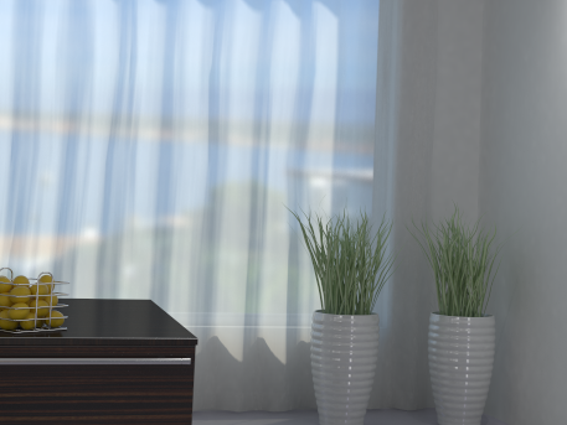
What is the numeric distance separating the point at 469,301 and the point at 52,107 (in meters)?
2.68

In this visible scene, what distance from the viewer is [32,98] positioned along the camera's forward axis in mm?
6502

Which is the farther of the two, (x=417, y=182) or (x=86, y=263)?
(x=417, y=182)

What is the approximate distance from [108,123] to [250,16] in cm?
109

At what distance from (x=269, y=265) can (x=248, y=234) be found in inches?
9.6

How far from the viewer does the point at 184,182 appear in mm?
6709

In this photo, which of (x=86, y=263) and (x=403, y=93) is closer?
(x=86, y=263)

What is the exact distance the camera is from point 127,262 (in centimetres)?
664

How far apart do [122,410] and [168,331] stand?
299mm

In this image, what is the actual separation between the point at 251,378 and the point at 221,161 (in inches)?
52.4

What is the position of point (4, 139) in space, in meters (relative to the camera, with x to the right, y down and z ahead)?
(-1.61, -0.43, 6.43)

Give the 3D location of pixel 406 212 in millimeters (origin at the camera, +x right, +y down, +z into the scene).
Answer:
(783, -1, 7003)

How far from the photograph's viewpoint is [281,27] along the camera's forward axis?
6837 mm

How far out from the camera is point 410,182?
22.9ft

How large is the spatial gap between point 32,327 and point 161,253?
3.36m

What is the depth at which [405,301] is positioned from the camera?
7.02 metres

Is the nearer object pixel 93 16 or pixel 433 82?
pixel 93 16

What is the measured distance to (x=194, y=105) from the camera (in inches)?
263

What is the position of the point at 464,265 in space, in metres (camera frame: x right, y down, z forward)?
(1.07, 0.31, 6.49)

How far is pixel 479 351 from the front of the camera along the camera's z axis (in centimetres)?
638

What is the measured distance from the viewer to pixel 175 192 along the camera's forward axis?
6705 millimetres
